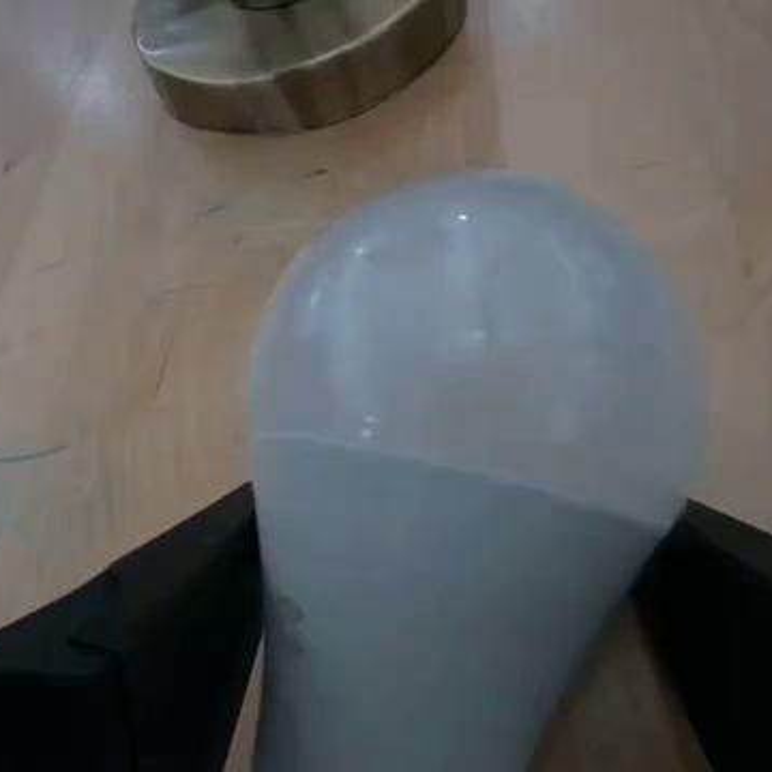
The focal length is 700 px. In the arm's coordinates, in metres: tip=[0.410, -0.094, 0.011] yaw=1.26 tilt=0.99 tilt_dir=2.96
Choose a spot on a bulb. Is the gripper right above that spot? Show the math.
Bulb: pixel (457, 511)
Where the gripper would land: (449, 511)
Error right in the picture ≈ 0.003 m
Error up in the picture ≈ -0.009 m
Picture right, in the arm's axes = (cos(yaw), sin(yaw)) = (cos(1.26), sin(1.26)) = (0.306, 0.952)
Picture up, in the arm's axes = (-sin(yaw), cos(yaw)) = (-0.952, 0.306)
Move = error right × picture right + error up × picture up = 0.003 × (0.306, 0.952) + (-0.009) × (-0.952, 0.306) = (0.009, 0.000) m
Target = tip + move = (0.410, -0.094) + (0.009, 0.000) = (0.419, -0.094) m
Distance to move = √(0.009² + 0.000²) = 0.009 m
Lined up (within 0.02 m)? 0.009 < 0.02, so yes
